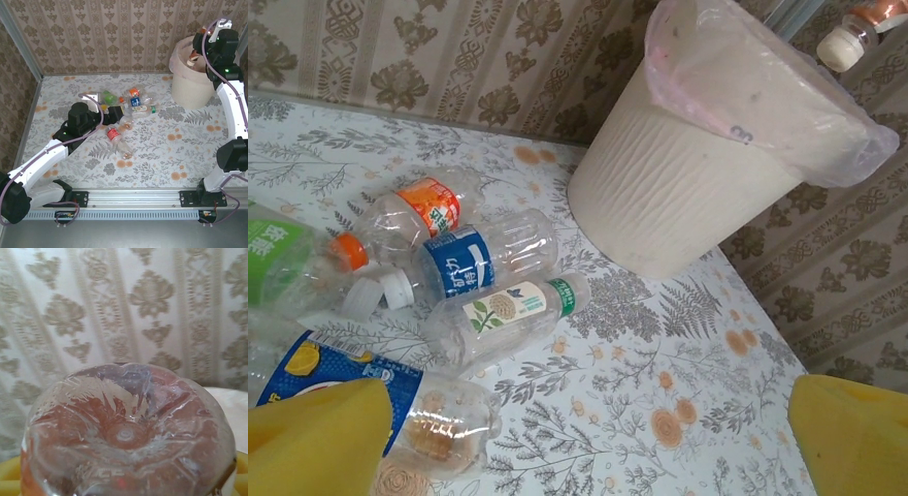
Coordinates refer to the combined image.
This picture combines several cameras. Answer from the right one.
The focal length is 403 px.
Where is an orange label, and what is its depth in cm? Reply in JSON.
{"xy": [419, 205], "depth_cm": 35.8}
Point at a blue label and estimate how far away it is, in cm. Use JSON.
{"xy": [480, 253], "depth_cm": 34.8}
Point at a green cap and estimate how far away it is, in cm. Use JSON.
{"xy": [567, 294], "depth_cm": 39.4}
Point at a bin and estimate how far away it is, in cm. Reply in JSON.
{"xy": [682, 197], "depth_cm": 45.2}
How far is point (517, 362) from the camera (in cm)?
37.3
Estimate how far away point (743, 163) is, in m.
0.406
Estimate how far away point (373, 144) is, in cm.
44.5
